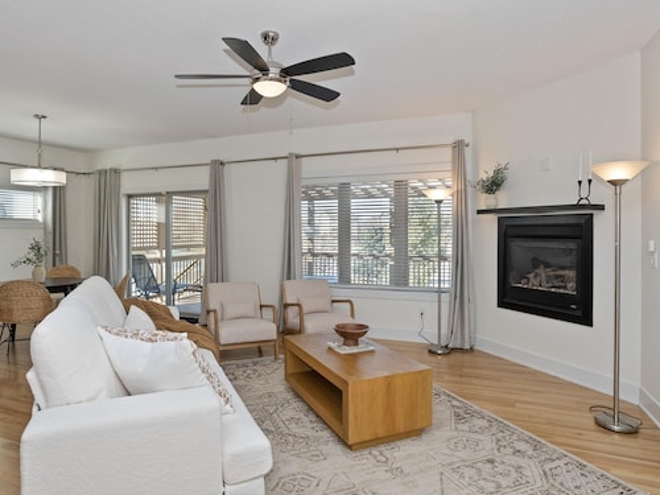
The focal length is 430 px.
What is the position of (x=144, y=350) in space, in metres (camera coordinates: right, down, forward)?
(-0.88, 0.49, 2.02)

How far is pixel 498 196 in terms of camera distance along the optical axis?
4764mm

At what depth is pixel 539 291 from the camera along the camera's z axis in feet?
14.3

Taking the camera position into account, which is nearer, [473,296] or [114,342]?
[114,342]

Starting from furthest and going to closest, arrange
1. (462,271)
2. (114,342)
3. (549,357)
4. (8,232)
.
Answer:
(8,232) → (462,271) → (549,357) → (114,342)

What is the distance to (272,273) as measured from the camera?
6101mm

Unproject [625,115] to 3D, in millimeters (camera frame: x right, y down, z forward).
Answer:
(2436, -1095, 3580)

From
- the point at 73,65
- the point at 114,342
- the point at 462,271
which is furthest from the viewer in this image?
the point at 462,271

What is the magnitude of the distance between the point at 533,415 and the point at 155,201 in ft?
19.7

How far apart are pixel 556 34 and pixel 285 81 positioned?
204 cm

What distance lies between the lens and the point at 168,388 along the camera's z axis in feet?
6.57

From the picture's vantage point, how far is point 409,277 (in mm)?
5519

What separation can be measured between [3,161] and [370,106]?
549 centimetres

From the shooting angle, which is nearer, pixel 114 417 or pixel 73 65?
pixel 114 417

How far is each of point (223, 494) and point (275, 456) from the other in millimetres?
801

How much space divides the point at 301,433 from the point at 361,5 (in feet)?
9.27

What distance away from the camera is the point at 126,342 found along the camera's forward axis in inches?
81.1

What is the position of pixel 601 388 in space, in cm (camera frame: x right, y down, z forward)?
(231, 120, 377)

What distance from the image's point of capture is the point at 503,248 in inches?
186

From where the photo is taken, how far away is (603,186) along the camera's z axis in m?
3.76

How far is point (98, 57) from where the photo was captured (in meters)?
3.39

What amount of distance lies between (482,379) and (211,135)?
4763 millimetres

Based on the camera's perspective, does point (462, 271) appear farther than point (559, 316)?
Yes
